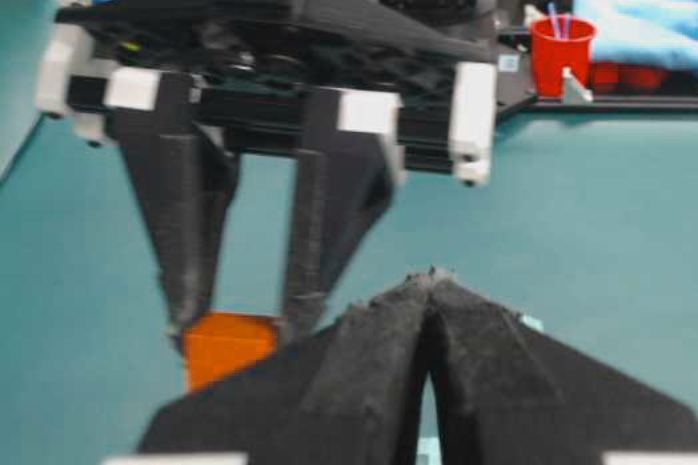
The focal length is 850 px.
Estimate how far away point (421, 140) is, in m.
0.245
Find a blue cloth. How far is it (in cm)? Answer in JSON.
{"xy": [653, 25], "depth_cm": 82.9}
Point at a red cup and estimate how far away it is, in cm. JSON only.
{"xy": [562, 53], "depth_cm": 76.4}
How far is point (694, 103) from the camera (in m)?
0.749
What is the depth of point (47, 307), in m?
0.533
